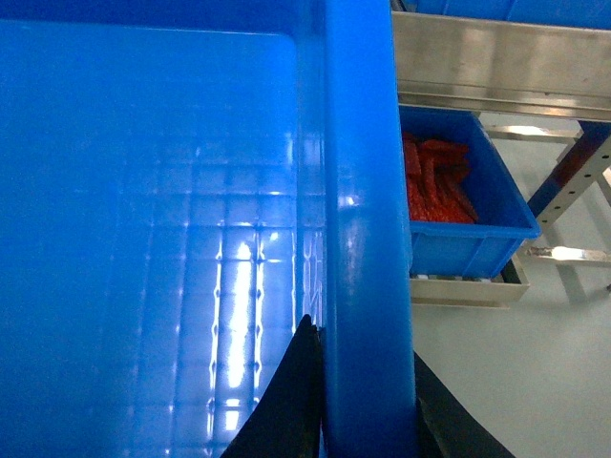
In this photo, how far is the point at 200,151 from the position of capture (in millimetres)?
250

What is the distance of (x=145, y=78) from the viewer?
0.859 ft

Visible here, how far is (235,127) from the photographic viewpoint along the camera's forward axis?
0.257 m

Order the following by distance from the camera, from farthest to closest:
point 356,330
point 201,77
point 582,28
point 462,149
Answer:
point 462,149
point 582,28
point 201,77
point 356,330

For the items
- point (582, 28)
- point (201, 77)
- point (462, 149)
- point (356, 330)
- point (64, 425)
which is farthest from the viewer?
point (462, 149)

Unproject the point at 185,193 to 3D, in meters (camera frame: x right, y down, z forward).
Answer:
(-0.080, -0.027, 0.242)

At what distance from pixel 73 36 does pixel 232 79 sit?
0.114 meters

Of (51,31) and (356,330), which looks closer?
(356,330)

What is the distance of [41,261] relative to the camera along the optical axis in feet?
0.733

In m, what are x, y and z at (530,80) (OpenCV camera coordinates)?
(0.255, -0.183, 0.445)

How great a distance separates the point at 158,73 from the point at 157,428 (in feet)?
0.736

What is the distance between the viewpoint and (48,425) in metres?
0.198

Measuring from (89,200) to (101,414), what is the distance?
12.4cm

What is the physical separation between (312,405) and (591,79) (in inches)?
21.44

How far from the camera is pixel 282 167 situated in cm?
25.2

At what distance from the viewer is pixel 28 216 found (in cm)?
23.2

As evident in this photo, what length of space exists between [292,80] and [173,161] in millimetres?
99

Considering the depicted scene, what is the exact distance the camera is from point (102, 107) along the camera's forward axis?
0.255m

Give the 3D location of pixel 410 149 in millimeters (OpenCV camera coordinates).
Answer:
(244, -216, 944)

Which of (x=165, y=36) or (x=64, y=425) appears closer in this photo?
(x=64, y=425)

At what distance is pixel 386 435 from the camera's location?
67mm

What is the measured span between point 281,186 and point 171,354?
120 millimetres

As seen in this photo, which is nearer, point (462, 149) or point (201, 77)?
point (201, 77)
